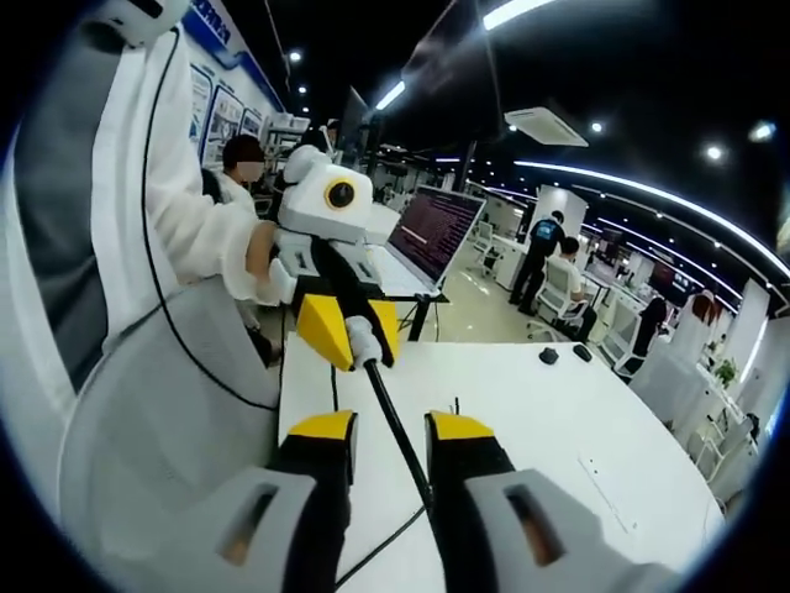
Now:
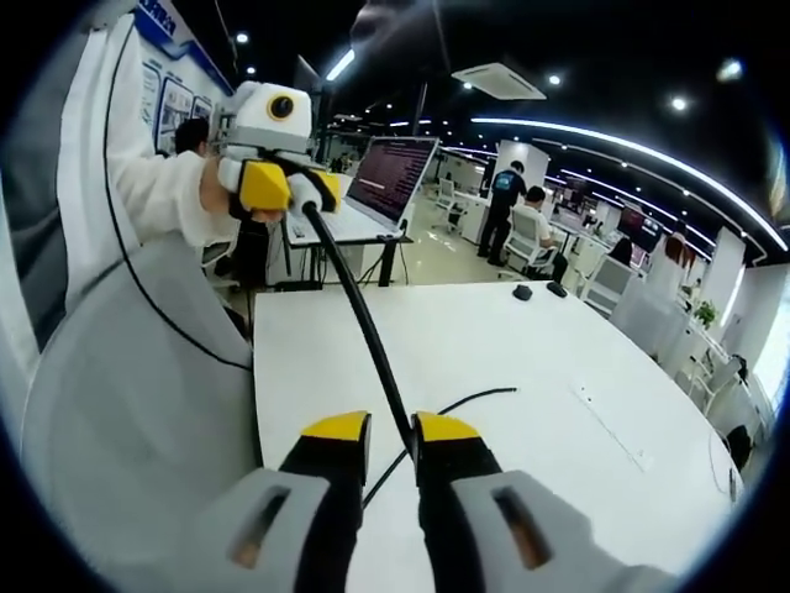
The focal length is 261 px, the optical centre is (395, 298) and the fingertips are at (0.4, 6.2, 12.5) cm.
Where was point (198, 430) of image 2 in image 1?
[222, 466]
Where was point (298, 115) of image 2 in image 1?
[357, 205]
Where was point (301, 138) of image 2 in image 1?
[357, 229]
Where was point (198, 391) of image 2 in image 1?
[225, 431]
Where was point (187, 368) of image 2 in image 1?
[216, 410]
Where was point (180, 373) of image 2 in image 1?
[209, 413]
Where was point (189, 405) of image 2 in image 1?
[216, 444]
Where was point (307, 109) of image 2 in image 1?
[368, 196]
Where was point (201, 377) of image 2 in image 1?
[229, 418]
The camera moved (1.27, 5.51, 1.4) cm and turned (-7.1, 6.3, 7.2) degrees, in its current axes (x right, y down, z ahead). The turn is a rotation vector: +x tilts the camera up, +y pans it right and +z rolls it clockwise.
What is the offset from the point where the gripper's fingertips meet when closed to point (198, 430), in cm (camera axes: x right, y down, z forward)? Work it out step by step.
Match in image 1: (222, 466)
Lens distortion: too large to triangulate
Estimated depth ≈ 19.3 cm
Right of the camera ≈ -21.3 cm
Down from the camera ≈ 14.2 cm
From the fingertips = (right, down, depth) − fingertips = (-21.3, 14.2, 19.3) − (0.4, 6.2, 12.5) = (-21.7, 8.0, 6.8) cm
Would the fingertips close on that exact spot? no
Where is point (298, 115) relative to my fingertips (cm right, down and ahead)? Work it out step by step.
Match in image 1: (357, 205)
Lens distortion: too large to triangulate
Estimated depth ≈ 18.8 cm
Right of the camera ≈ -9.2 cm
Down from the camera ≈ -17.2 cm
From the fingertips = (right, down, depth) − fingertips = (-9.2, -17.2, 18.8) − (0.4, 6.2, 12.5) = (-9.6, -23.4, 6.3) cm
Would the fingertips close on that exact spot? no
